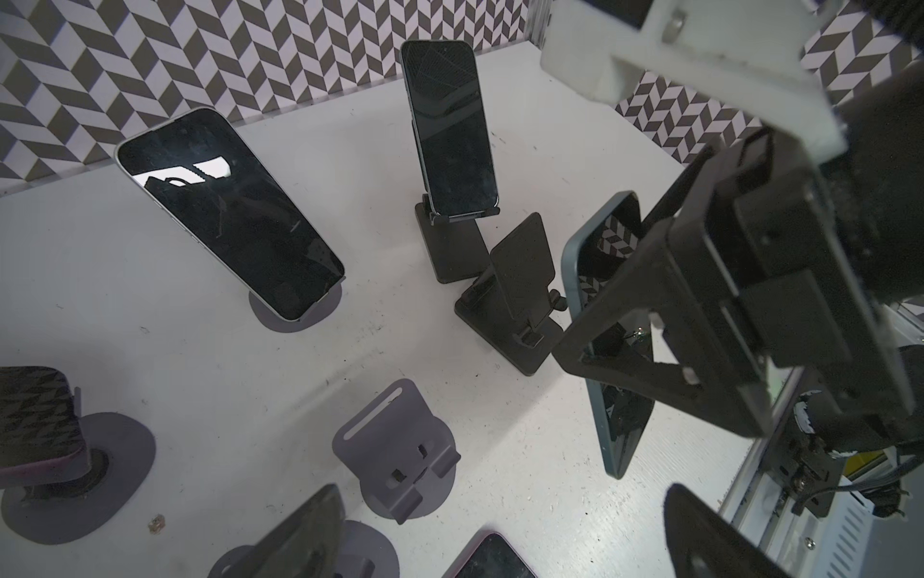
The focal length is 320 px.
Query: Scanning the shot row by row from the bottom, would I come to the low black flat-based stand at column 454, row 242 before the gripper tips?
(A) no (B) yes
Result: A
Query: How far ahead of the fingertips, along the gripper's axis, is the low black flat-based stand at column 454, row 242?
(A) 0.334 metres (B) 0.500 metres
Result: A
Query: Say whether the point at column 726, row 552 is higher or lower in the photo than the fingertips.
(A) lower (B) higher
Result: A
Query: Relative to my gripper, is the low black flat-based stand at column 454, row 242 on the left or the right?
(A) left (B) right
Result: A
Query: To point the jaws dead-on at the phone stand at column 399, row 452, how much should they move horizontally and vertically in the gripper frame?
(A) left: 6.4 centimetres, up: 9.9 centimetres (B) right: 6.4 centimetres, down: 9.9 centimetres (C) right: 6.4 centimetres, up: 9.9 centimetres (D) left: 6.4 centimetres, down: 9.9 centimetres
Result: D
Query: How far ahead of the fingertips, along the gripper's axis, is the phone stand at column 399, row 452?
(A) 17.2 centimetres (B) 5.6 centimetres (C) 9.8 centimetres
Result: C
